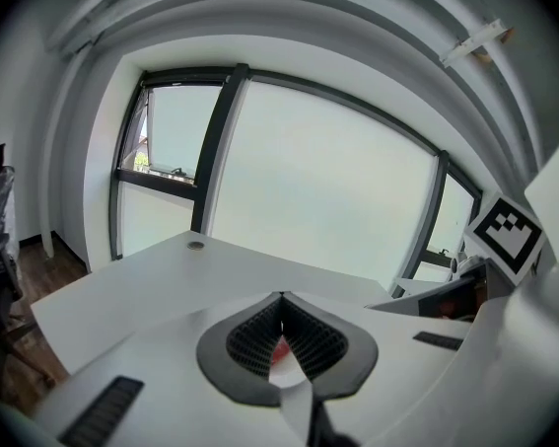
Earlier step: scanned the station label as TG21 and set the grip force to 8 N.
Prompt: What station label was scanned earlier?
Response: TG21

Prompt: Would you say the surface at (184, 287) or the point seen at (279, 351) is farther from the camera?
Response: Measured from the camera, the farther of the surface at (184, 287) and the point seen at (279, 351) is the surface at (184, 287).

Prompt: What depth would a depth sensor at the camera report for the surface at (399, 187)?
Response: In this image, the depth of the surface at (399, 187) is roughly 88.6 centimetres.

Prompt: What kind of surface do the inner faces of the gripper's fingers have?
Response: A black, bumpy grid-like texture

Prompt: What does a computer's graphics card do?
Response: It processes and produces the images shown on the screen.

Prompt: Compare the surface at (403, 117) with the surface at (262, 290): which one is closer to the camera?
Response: Of the surface at (403, 117) and the surface at (262, 290), the shallower in depth is the surface at (262, 290).

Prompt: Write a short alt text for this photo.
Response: A black two-fingered gripper over a white table, with large frosted windows behind it.

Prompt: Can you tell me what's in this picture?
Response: A wide-angle view shows a dark gripper above white tabletops in a room with frosted windows, a dark wooden floor and a black-and-white square marker on the right.

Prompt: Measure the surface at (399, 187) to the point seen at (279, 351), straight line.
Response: Between the surface at (399, 187) and the point seen at (279, 351), the distance is 120.0 centimetres.

